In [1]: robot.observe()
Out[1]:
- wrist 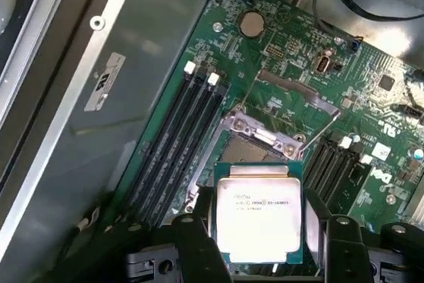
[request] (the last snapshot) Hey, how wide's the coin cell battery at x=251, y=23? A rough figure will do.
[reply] A gripper closing on the coin cell battery at x=251, y=23 needs an opening of about 2cm.
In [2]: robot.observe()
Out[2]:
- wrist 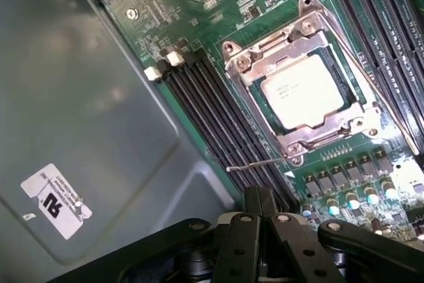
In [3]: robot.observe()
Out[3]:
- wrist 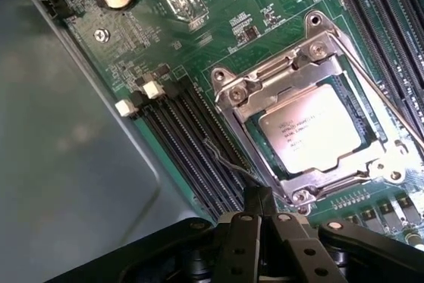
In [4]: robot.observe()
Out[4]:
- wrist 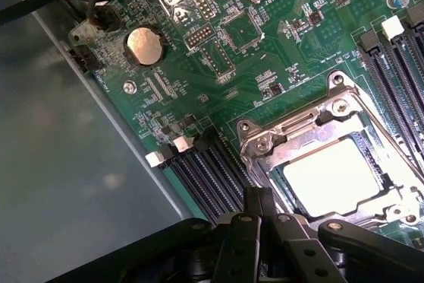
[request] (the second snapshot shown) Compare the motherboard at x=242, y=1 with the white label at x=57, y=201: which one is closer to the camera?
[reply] When the motherboard at x=242, y=1 and the white label at x=57, y=201 are compared by distance to the camera, the closer is the white label.
